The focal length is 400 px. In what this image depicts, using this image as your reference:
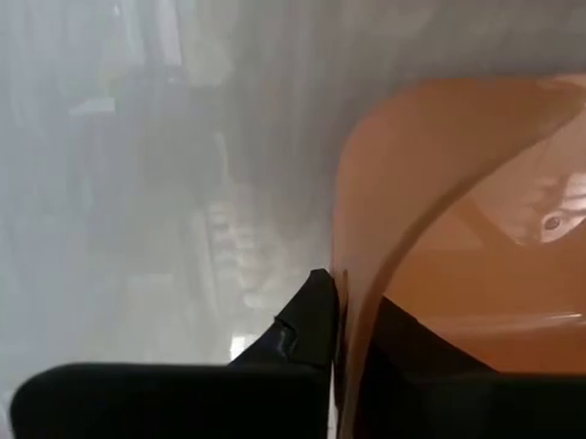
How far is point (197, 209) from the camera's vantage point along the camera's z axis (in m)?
0.122

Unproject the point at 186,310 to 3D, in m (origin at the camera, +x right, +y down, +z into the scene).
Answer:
(-0.038, 0.033, 0.141)

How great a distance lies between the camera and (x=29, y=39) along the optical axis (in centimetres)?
9.8

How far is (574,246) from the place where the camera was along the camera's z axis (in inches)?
5.08

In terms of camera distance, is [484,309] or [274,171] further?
[484,309]

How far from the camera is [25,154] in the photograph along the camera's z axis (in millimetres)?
111

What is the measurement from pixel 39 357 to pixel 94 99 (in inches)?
4.20

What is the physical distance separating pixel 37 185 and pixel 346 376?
0.339ft

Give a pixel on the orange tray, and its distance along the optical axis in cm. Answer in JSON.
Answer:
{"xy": [525, 245], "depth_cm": 12.8}

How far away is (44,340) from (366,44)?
0.496 ft

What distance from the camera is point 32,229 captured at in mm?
123

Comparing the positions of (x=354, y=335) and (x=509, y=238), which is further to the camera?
(x=509, y=238)

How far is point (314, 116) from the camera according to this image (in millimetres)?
111

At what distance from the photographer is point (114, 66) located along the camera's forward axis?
102 millimetres

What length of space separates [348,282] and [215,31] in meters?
0.070

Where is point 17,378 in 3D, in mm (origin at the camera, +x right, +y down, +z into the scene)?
(-111, 64, 154)

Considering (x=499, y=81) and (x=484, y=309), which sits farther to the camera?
(x=484, y=309)

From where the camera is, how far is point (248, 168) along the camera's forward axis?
11.7 centimetres
